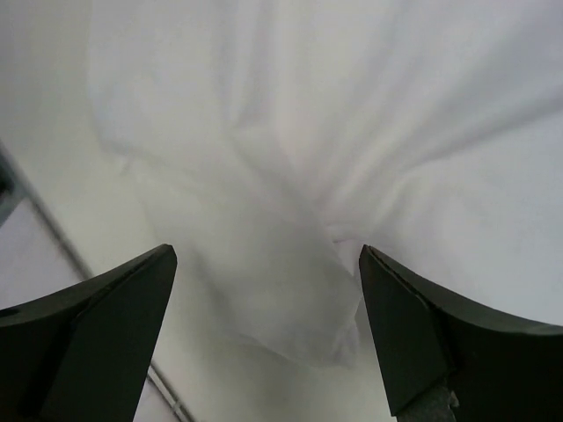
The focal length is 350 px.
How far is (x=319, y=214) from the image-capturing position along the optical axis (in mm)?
199

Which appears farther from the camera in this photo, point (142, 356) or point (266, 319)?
point (266, 319)

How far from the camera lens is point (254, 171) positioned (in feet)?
0.680

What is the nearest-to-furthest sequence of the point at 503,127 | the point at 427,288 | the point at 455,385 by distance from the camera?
the point at 455,385
the point at 427,288
the point at 503,127

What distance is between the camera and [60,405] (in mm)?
75

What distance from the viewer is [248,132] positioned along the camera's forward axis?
20.6 centimetres

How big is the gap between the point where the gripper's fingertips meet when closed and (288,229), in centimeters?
5.7

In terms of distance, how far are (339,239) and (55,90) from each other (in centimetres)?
22.3

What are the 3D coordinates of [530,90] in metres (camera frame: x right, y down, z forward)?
(0.121, -0.061, 0.166)

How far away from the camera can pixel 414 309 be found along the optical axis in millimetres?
90

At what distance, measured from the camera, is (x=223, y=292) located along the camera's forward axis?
22.1 centimetres

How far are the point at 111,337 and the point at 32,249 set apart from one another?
0.217 meters

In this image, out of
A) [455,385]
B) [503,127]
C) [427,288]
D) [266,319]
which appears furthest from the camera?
[266,319]

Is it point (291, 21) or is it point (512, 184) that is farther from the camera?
point (291, 21)

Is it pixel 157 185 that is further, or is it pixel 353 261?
pixel 157 185

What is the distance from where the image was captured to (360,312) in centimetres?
19.8

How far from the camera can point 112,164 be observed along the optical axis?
0.234m

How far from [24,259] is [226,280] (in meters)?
0.168

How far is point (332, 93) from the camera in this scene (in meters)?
0.191

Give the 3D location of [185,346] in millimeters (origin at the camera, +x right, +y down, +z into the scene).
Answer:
(-66, 89, 233)

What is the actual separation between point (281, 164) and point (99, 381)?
0.143 metres

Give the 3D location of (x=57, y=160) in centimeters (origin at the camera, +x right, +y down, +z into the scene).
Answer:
(-16.2, -4.0, 24.6)

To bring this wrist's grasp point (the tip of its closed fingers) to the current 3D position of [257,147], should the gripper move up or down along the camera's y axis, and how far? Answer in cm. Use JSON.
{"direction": "up", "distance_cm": 5.8}

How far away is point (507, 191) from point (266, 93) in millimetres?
139

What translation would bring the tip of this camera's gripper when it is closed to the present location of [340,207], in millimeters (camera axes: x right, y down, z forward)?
(40, -21, 47)

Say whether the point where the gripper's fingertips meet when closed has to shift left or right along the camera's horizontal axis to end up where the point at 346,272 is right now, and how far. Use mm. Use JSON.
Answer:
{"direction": "right", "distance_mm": 43}

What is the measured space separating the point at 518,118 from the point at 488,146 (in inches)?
0.72
